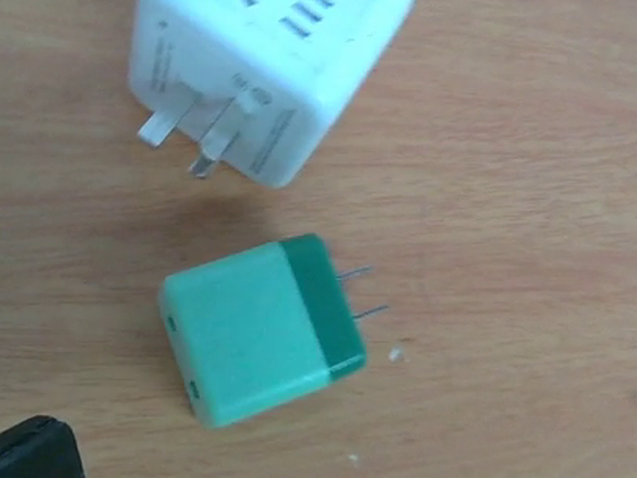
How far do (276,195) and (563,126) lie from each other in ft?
0.441

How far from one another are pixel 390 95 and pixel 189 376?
0.424 feet

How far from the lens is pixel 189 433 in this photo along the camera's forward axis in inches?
6.68

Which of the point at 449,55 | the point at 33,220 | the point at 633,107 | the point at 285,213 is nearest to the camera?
the point at 33,220

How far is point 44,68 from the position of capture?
0.189 meters

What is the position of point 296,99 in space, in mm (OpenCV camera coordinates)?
(-5, -34, 151)

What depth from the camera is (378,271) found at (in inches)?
8.05

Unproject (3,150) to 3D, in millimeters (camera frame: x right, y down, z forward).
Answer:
(-88, -25, 178)

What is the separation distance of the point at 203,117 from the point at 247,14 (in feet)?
0.122

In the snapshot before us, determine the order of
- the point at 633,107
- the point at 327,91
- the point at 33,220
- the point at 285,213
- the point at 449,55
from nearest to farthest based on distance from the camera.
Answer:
the point at 327,91, the point at 33,220, the point at 285,213, the point at 449,55, the point at 633,107

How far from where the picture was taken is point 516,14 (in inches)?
10.53

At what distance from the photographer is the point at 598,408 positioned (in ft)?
0.711

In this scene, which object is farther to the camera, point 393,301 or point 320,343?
point 393,301

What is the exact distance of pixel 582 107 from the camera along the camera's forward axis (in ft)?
0.864

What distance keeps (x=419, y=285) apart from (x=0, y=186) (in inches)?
5.09

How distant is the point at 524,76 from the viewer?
25.7 cm

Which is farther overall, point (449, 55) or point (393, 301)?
point (449, 55)

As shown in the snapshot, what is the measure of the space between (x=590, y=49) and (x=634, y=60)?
2.8 cm

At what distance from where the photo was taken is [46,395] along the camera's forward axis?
16.2cm

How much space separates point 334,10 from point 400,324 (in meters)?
0.100

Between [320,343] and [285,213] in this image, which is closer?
[320,343]

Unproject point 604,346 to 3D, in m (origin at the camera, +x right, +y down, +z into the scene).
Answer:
(0.109, 0.041, 0.226)

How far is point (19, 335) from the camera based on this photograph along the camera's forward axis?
6.45 inches
